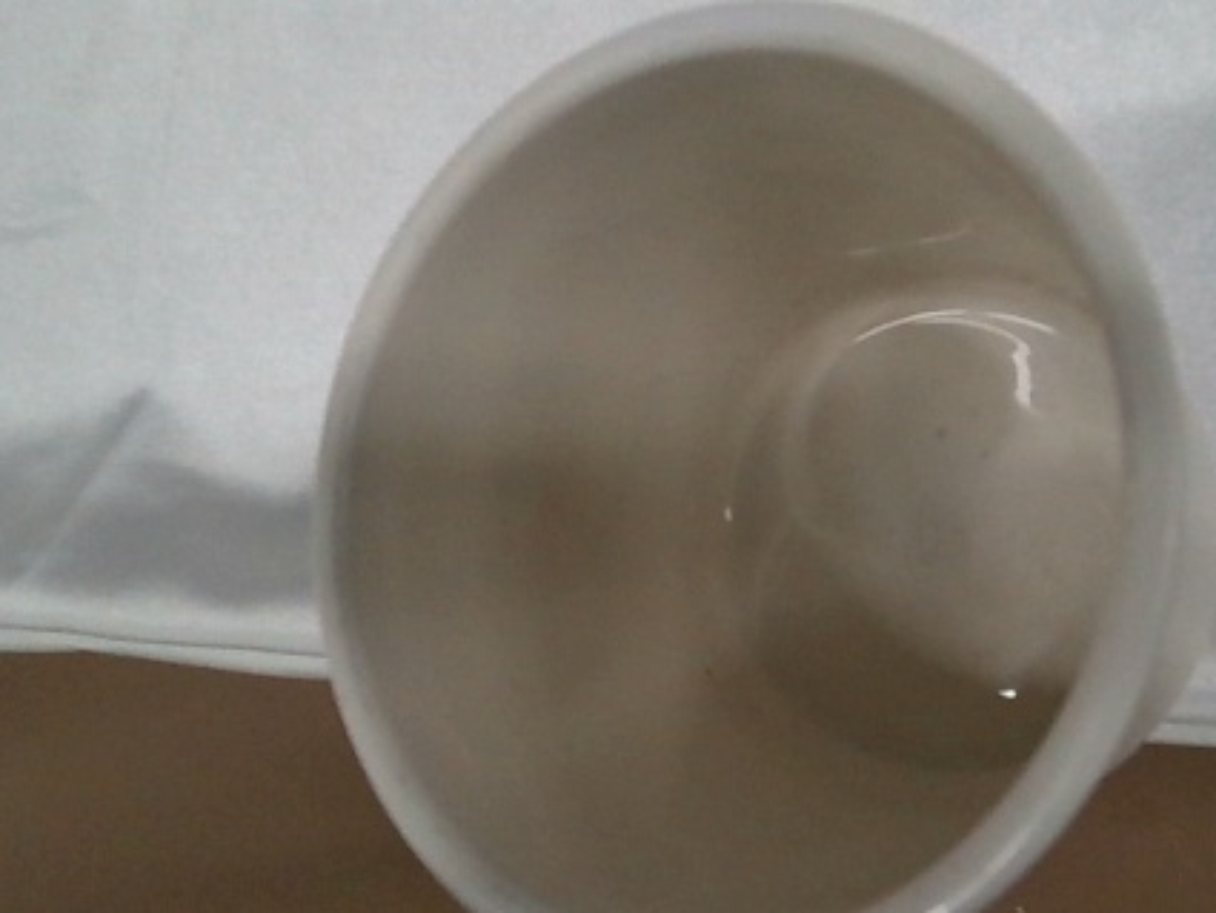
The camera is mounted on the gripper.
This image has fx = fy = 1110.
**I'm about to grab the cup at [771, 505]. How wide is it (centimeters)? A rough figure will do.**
Width-wise, the cup at [771, 505] comes in at 9 centimeters.

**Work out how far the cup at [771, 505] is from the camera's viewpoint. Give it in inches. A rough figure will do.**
In this image, the depth of the cup at [771, 505] is roughly 7 inches.

